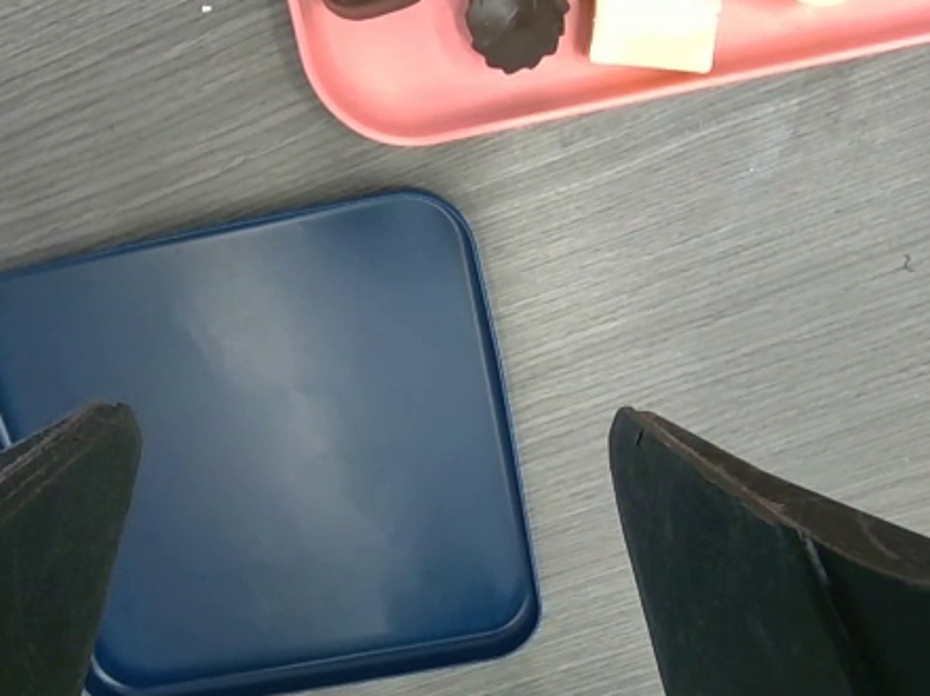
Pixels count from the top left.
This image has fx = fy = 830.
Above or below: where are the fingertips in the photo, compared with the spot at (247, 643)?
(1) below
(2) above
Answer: 2
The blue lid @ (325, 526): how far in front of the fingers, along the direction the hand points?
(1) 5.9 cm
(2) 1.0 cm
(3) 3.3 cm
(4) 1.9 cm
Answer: 1
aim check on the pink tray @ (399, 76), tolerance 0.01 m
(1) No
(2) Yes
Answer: 1
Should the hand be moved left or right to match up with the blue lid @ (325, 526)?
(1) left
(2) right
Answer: 1
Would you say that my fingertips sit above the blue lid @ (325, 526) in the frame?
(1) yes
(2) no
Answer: 1
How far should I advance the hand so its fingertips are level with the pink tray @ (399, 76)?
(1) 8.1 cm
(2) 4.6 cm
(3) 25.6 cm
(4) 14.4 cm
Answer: 4
